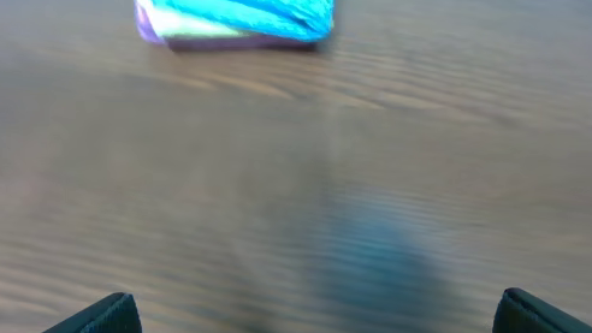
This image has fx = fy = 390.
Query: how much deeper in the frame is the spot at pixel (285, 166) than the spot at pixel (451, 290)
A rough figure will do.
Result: approximately 0.05 m
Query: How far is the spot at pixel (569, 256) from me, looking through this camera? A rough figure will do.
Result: approximately 0.23 m
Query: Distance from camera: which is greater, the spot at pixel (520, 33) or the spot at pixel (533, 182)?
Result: the spot at pixel (520, 33)
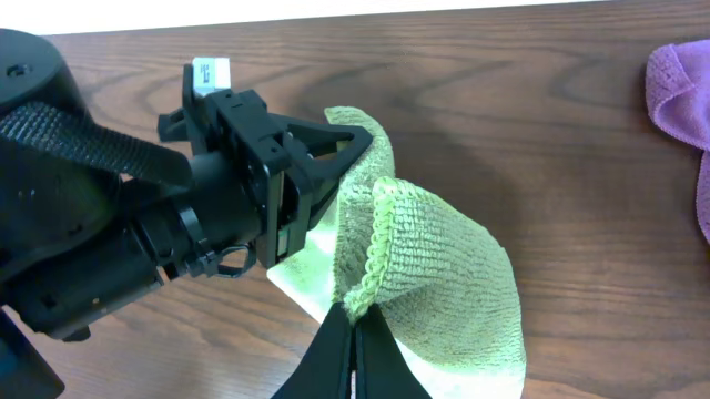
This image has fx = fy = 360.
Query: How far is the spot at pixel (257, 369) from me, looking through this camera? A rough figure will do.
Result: approximately 0.30 m
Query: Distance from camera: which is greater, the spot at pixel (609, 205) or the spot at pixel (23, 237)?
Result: the spot at pixel (609, 205)
